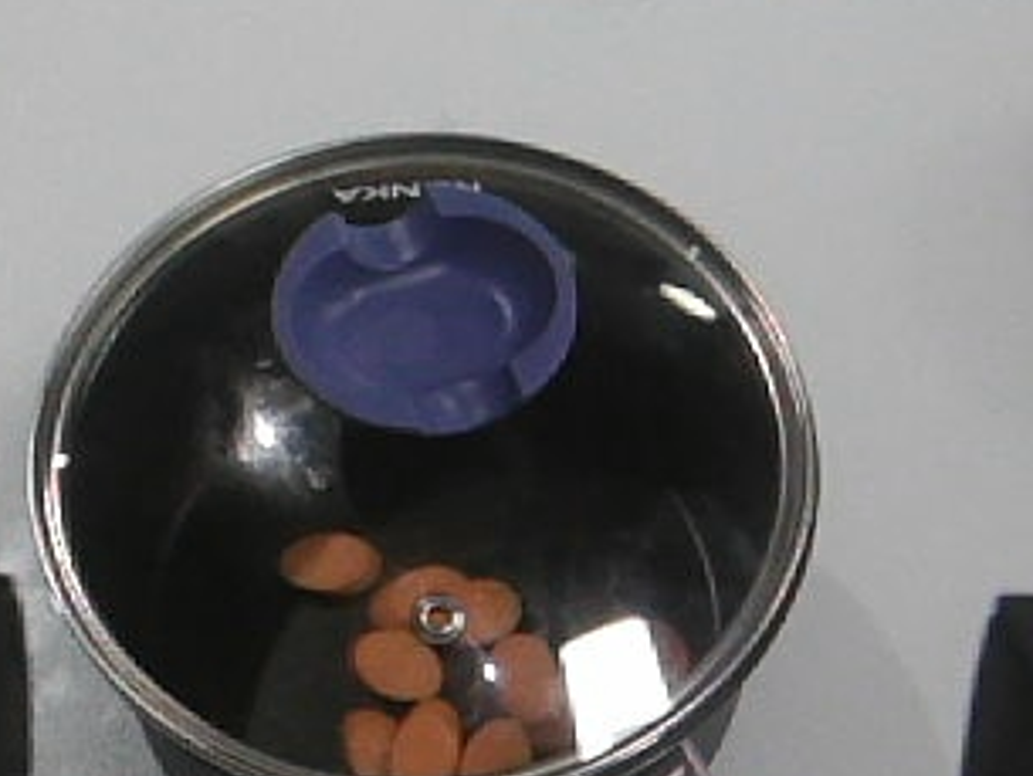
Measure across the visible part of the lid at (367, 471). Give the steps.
Actual size ≈ 17.3 cm
Edges: (35, 471), (814, 471)
Size in pixels = 814 − 35 = 779 px
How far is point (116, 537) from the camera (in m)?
0.366
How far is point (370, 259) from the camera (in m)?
0.346
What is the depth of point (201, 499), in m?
0.381
